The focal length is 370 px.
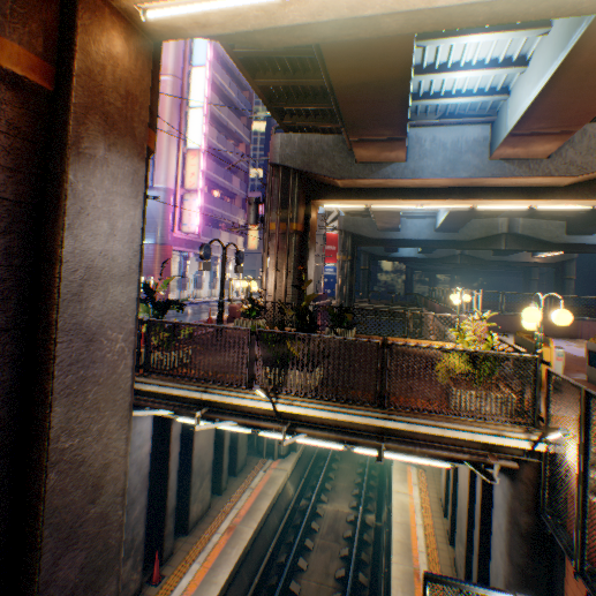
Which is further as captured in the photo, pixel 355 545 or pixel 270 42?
pixel 355 545

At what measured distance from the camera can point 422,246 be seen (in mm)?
37666

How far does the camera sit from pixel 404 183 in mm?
16310

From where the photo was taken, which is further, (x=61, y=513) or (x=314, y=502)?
(x=314, y=502)

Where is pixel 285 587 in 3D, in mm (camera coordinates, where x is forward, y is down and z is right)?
(12288, 8956, -395)

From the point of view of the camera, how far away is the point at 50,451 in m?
4.96

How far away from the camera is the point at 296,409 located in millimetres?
7236

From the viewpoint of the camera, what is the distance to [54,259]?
15.9 ft

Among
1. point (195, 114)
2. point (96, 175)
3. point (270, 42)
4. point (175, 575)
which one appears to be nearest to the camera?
point (96, 175)

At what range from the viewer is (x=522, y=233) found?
3402cm

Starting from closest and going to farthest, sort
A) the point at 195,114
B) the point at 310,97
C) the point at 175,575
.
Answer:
the point at 175,575 → the point at 310,97 → the point at 195,114

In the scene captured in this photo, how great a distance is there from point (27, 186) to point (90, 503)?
462cm

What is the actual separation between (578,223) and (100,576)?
124 ft

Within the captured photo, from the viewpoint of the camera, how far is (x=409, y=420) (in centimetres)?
681

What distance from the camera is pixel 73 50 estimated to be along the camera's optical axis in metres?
4.66

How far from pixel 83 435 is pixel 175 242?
87.1ft

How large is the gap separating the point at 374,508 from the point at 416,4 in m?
17.8

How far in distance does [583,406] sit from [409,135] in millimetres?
13562

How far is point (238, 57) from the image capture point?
1106 centimetres

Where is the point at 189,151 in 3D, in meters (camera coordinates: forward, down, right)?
(29.72, -12.25, -8.99)

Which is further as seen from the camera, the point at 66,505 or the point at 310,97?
the point at 310,97

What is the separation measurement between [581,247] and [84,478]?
4174 cm

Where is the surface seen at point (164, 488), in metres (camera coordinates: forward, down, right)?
(11.24, 5.48, -3.90)
